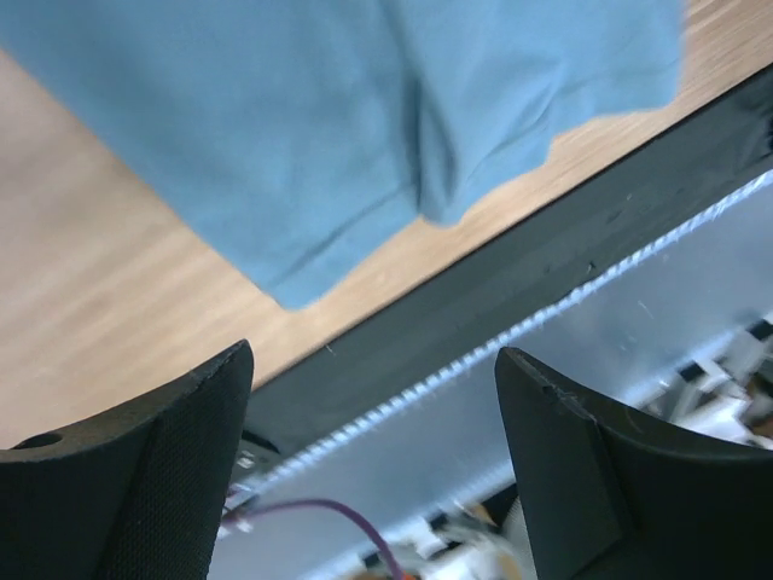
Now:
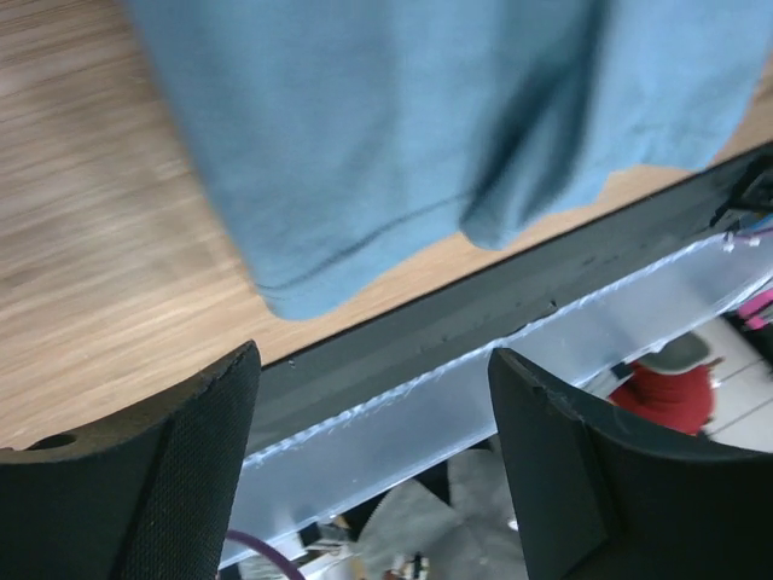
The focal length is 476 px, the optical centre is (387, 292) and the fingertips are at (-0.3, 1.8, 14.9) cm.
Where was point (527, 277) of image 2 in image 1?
[545, 243]
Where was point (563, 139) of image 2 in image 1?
[438, 130]
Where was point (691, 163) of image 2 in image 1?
[655, 102]
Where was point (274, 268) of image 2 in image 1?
[258, 272]
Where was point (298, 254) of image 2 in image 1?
[275, 258]
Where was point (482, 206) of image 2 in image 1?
[421, 191]
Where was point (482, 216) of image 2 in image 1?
[424, 200]
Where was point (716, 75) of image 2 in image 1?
[615, 25]
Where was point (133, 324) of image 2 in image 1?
[193, 328]
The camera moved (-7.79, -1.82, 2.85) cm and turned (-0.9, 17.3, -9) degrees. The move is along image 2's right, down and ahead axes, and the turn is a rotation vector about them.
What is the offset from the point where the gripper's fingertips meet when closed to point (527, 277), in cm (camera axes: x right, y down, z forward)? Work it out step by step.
Same point in image 1: (545, 243)
Lens distortion: small
With the camera's turn undone = (545, 243) rotated by (0.9, -17.3, 9) degrees = (402, 251)
Disparity in x = 402 − 527 = -125 px
Pixels from centre = 402 − 387 = 15 px
Depth = (focal length × move right − pixels from centre × move ahead) / disparity = (476 × (-7.79) − 15 × 2.85) / (-125) = (-3708.04 − 42.75) / (-125) = -3750.79 / (-125) = 30.0 cm
Right of the camera = (x − centre x) × depth / focal length = (527 − 387) × 30.0 / 476 = 8.8 cm
Down from the camera = (y − centre y) × depth / focal length = (277 − 292) × 30.0 / 476 = -0.9 cm
From the fingertips = (right, down, depth) − fingertips = (8.8, -0.9, 30.0) − (-0.3, 1.8, 14.9) = (9.1, -2.7, 15.1) cm
Between the fingers? no
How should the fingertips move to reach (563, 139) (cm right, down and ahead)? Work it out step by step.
Same point in image 1: (438, 130)
Lens distortion: small
With the camera's turn undone = (438, 130) rotated by (0.9, -17.3, 9) degrees = (319, 119)
Disparity in x = 319 − 563 = -244 px
Pixels from centre = 319 − 387 = -68 px
Depth = (focal length × move right − pixels from centre × move ahead) / disparity = (476 × (-7.79) − (-68) × 2.85) / (-244) = (-3708.04 − (-193.8)) / (-244) = -3514.24 / (-244) = 14.4 cm
Right of the camera = (x − centre x) × depth / focal length = (563 − 387) × 14.4 / 476 = 5.3 cm
Down from the camera = (y − centre y) × depth / focal length = (139 − 292) × 14.4 / 476 = -4.6 cm
From the fingertips = (right, down, depth) − fingertips = (5.3, -4.6, 14.4) − (-0.3, 1.8, 14.9) = (5.6, -6.4, -0.5) cm
Between the fingers? no
